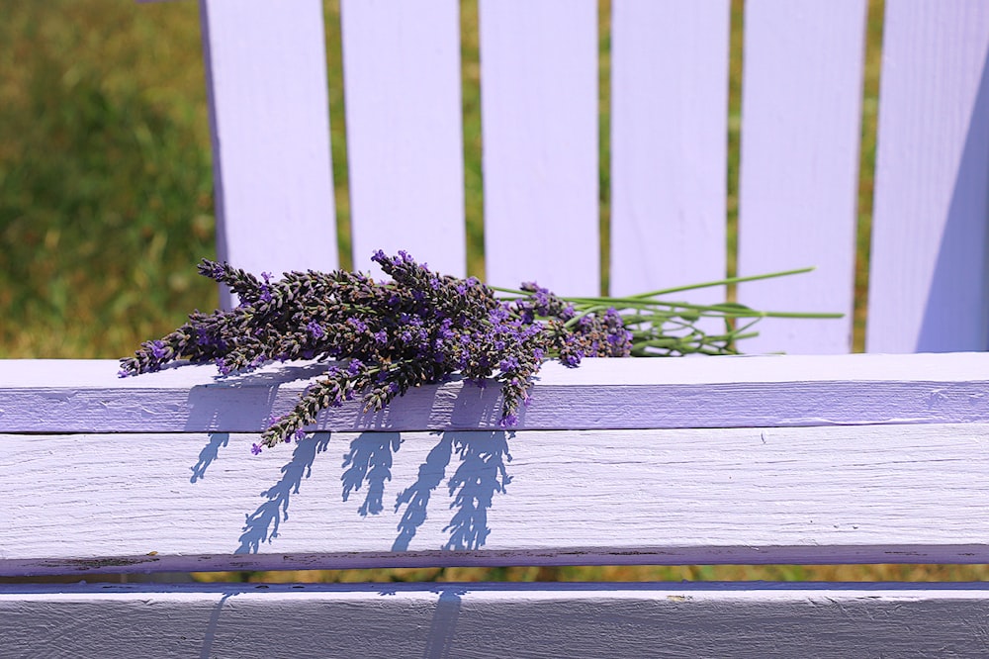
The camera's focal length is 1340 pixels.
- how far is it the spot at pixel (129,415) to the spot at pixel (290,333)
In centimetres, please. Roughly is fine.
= 9
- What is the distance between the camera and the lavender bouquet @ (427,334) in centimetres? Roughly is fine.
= 68
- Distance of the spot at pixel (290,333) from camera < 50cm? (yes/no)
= No
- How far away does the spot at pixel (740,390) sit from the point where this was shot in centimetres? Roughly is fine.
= 67
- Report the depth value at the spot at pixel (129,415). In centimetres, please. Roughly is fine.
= 69
